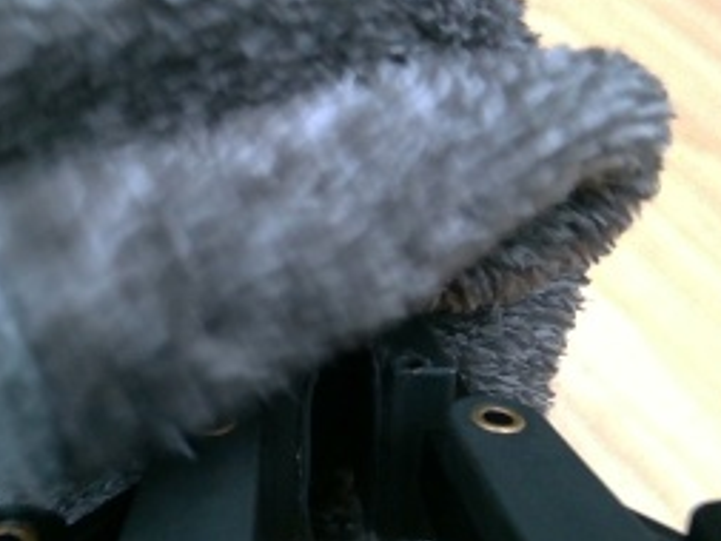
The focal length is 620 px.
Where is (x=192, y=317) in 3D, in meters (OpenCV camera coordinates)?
(-0.017, 0.005, 0.061)

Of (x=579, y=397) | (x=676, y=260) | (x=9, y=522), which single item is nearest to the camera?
(x=9, y=522)

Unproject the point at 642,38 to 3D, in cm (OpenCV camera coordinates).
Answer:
(14.3, -11.9, 34.3)

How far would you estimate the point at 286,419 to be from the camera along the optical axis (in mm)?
74

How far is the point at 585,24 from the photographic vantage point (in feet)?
1.127

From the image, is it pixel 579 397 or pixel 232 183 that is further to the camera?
pixel 579 397

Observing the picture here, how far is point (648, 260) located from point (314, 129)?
0.209 m

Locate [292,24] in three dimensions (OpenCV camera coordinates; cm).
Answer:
(-0.8, -2.9, 7.4)

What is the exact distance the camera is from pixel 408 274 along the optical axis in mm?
72

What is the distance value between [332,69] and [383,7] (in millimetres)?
12

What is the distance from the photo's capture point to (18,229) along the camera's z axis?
5.7 centimetres

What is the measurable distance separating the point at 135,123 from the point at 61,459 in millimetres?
36

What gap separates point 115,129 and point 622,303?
20.8 centimetres

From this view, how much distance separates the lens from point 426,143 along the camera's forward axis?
76 millimetres

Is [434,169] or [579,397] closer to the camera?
[434,169]

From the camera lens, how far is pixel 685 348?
0.743 ft

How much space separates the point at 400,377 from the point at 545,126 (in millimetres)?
37

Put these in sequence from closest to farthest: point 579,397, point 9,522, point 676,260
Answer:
point 9,522 < point 579,397 < point 676,260

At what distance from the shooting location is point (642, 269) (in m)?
0.246

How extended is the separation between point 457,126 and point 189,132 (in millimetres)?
32

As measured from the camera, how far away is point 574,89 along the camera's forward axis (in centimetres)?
8.6

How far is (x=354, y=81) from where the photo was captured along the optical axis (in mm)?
77
